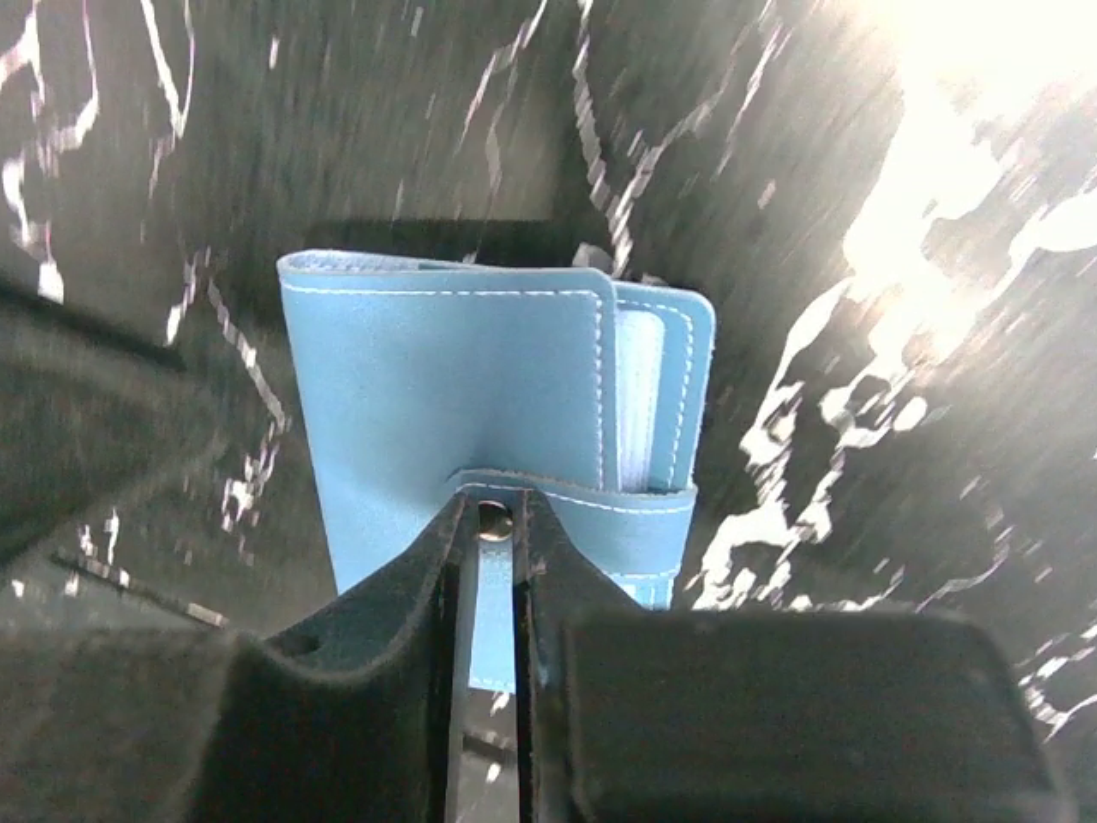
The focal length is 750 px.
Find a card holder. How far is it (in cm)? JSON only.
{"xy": [497, 381], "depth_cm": 14.0}
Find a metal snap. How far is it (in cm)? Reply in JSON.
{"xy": [492, 513], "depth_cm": 15.4}
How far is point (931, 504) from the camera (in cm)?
14.9
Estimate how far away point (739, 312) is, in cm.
13.9
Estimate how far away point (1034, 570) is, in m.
0.151
